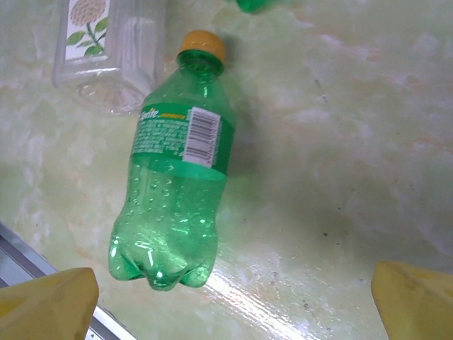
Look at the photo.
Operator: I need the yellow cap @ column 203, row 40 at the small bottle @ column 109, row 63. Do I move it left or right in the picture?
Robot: Left
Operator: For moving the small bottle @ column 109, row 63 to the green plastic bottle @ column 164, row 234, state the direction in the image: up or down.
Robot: Down
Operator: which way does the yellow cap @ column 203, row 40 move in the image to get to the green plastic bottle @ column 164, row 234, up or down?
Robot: Down
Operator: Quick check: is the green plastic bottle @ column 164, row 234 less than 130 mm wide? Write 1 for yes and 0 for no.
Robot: 1
